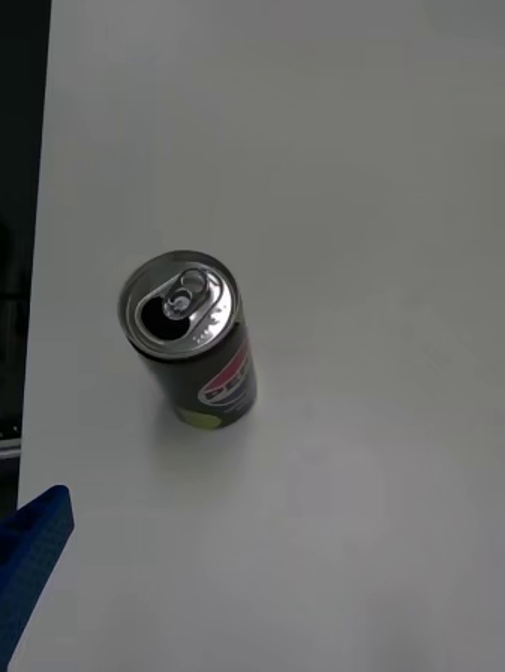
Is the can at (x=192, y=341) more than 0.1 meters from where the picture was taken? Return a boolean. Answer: true
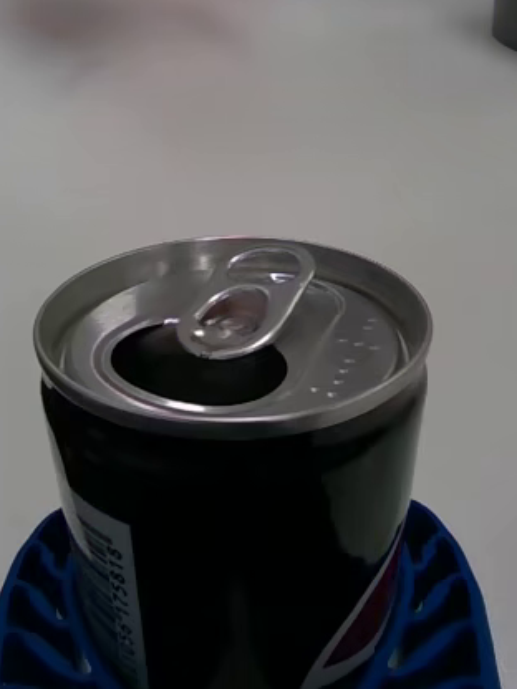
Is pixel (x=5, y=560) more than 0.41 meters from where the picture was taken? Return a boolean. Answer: false
